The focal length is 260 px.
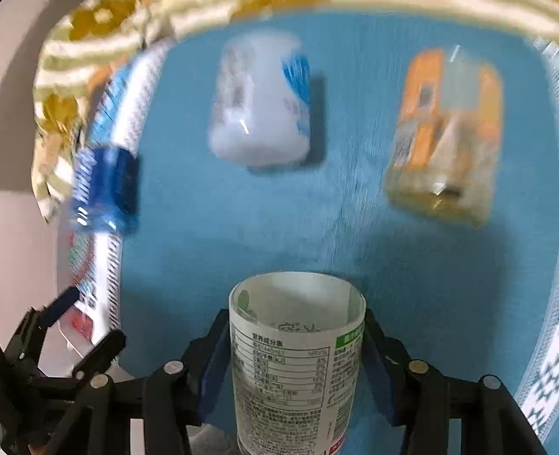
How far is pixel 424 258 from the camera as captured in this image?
0.143 meters

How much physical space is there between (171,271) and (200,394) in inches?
6.73

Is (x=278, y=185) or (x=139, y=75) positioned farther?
(x=139, y=75)

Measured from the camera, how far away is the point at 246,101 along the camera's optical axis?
4.96 inches

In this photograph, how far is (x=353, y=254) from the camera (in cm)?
16.0

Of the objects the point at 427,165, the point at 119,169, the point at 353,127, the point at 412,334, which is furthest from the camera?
the point at 119,169

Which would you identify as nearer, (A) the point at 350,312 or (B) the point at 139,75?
(A) the point at 350,312

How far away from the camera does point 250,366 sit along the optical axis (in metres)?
0.085

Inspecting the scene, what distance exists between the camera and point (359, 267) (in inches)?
6.24

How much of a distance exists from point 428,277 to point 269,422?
122 millimetres

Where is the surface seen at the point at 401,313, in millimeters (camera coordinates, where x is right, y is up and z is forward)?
(76, -53, 146)

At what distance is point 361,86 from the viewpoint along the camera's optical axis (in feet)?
0.530

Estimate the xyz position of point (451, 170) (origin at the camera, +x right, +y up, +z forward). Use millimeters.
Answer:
(70, 25, 90)

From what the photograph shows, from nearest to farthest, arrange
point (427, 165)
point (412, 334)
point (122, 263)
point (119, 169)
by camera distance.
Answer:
point (427, 165) < point (412, 334) < point (119, 169) < point (122, 263)

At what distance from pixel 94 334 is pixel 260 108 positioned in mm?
356

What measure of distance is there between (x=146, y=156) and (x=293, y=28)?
18.8 centimetres

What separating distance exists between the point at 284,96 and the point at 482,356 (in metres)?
0.204

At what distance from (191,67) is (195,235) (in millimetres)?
176

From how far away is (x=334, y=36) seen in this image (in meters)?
0.171

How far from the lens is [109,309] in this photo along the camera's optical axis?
0.264 metres

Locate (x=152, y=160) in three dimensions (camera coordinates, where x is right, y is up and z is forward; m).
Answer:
(-0.128, 0.068, 0.238)

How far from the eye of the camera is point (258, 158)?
155 mm
